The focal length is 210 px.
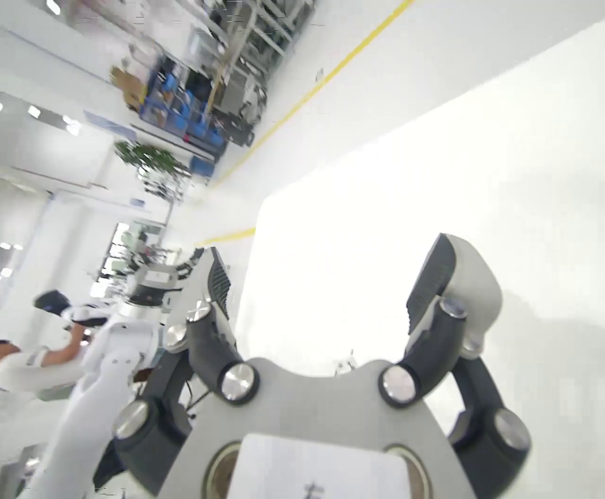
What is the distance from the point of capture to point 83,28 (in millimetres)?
3818

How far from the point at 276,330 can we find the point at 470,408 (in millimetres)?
478

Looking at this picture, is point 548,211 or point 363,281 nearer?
point 548,211

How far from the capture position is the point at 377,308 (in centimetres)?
31.5

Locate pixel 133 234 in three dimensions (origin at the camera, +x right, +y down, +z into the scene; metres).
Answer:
(-4.658, 0.027, 5.242)

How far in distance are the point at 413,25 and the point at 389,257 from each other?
1.775 meters

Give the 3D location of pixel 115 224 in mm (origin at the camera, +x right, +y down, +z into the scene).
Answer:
(-5020, -216, 5148)

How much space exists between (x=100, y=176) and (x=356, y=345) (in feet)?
23.773

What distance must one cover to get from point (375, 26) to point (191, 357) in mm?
2376

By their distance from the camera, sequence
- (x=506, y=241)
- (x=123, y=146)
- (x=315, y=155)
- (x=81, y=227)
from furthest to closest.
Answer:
1. (x=81, y=227)
2. (x=123, y=146)
3. (x=315, y=155)
4. (x=506, y=241)

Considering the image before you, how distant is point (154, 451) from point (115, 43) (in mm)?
6642

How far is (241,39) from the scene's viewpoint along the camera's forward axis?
3061mm

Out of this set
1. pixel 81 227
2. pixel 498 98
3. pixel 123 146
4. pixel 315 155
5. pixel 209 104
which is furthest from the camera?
pixel 81 227

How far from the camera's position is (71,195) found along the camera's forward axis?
4.772 metres

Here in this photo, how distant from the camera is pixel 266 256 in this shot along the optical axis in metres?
0.637

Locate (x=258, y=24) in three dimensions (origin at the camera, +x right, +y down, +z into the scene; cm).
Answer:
(-90.0, -304.1, 306.5)

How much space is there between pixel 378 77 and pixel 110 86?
4599mm

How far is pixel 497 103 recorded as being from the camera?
26.5 centimetres

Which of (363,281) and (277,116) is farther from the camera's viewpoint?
(277,116)

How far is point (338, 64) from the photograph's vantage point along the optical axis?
198.0 cm

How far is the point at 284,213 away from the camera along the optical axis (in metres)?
0.634

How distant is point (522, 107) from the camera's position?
9.61 inches
